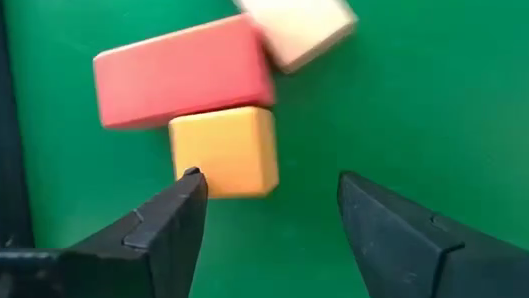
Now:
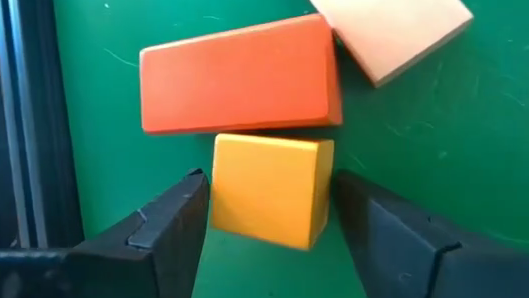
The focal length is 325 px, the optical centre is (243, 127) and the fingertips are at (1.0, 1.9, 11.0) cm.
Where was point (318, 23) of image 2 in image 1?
[244, 19]
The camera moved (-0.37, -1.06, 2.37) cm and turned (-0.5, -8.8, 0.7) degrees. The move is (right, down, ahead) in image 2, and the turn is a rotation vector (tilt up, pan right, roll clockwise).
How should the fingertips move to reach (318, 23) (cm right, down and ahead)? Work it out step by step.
Match in image 1: (244, 19)
Lens distortion: small
With the camera's turn undone = (244, 19) rotated by (0.5, 8.8, -0.7) degrees = (293, 14)
Disparity in x = 293 − 318 = -25 px
Pixels from centre = 293 − 243 = 50 px
Depth = (focal length × move right − pixels from centre × move ahead) ÷ disparity = (325 × (-0.37) − 50 × 2.37) ÷ (-25) = (-120.25 − 118.5) ÷ (-25) = -238.75 ÷ (-25) = 9.6 cm
Right of the camera = (x − centre x) × depth ÷ focal length = (318 − 243) × 9.6 ÷ 325 = 2.2 cm
Down from the camera = (y − centre y) × depth ÷ focal length = (23 − 127) × 9.6 ÷ 325 = -3.1 cm
Offset = (right, down, depth) − fingertips = (2.2, -3.1, 9.6) − (1.0, 1.9, 11.0) = (1.2, -5.0, -1.4) cm
Between the fingers? no
